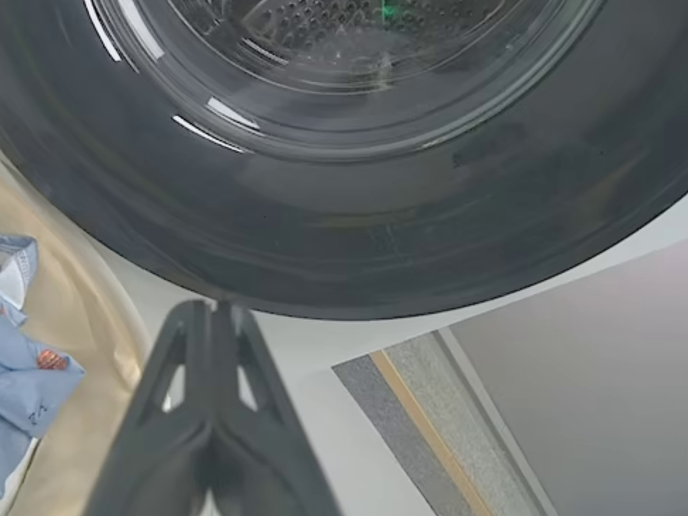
Input: From this vantage point, how far off is the steel drum near (321, 21)?
Output: about 43 centimetres
Input: Compared with the spot at pixel (625, 0), is the spot at pixel (160, 197) closer to the camera? (yes/no)
Output: no
Input: Work out how far the spot at pixel (65, 313) is from the camera's viewpoint.
Output: about 50 centimetres
Input: Less than 100 centimetres from the camera: is that where the spot at pixel (425, 135) is? (yes/no)
Output: yes
Input: What's the range from the camera to the spot at pixel (40, 395)?
Output: about 39 centimetres
Input: What's the camera's distance to the spot at pixel (208, 225)?
Output: about 44 centimetres
Input: Depth estimate for the spot at pixel (585, 151), please.
Output: about 39 centimetres
